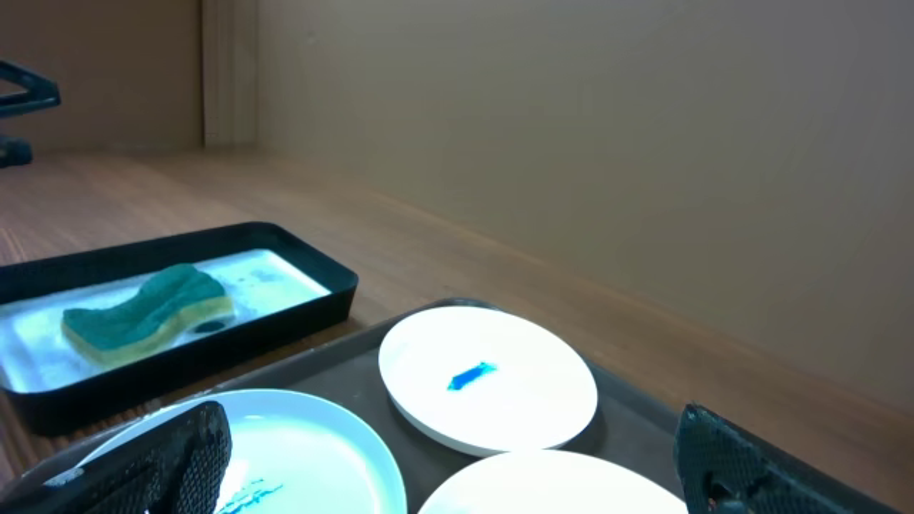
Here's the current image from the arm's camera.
To push the sponge at x=116, y=334 off the nearer of the photo's left and right edges, which side of it do I poke, right or left?
Right
If you swept your gaze across the photo from one side edge to the other, which edge, left or right, should you start from to reach the sponge at x=116, y=334 as early as possible?
Left
